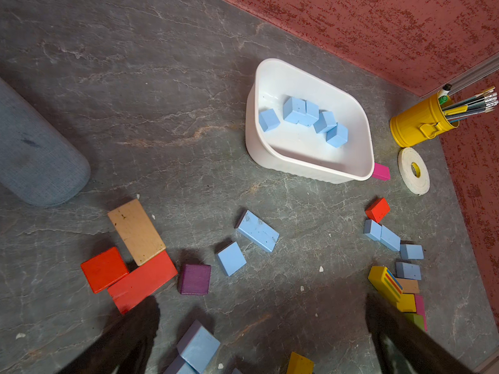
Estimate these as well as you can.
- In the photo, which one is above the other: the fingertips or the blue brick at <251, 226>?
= the blue brick at <251, 226>
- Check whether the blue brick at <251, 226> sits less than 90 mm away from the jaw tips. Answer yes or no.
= no
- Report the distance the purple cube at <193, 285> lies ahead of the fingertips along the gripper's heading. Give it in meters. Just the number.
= 0.095
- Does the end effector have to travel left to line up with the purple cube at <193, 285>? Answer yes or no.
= yes
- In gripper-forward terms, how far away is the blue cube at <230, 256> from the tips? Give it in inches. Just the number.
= 5.5
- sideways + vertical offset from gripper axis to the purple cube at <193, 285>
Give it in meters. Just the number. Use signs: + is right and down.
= -0.075, 0.105
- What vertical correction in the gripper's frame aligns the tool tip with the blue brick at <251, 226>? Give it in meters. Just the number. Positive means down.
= 0.093
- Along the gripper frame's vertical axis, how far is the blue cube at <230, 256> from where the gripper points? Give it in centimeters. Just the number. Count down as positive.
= 11.0
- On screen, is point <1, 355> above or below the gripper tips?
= below
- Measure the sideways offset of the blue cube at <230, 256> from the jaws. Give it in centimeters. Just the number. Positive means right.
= -4.1
